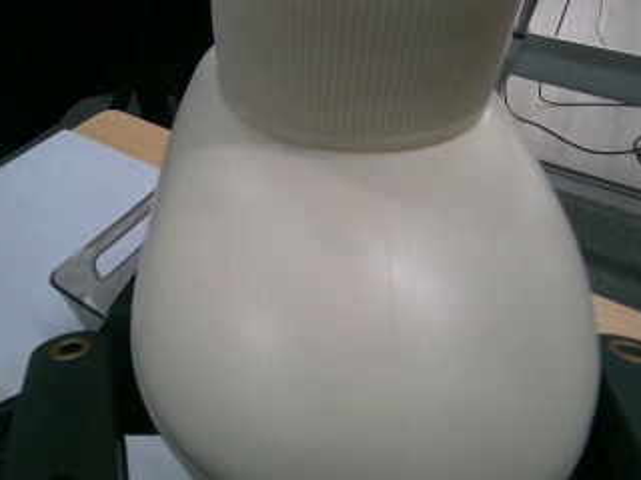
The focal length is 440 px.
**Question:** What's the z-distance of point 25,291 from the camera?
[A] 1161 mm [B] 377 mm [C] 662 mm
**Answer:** B

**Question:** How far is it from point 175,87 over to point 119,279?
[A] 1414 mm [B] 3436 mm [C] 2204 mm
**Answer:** A

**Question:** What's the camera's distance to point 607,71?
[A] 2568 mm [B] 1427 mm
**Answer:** B

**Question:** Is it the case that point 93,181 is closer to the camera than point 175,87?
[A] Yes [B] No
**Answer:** A

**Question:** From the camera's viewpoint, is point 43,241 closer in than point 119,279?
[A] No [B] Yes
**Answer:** A

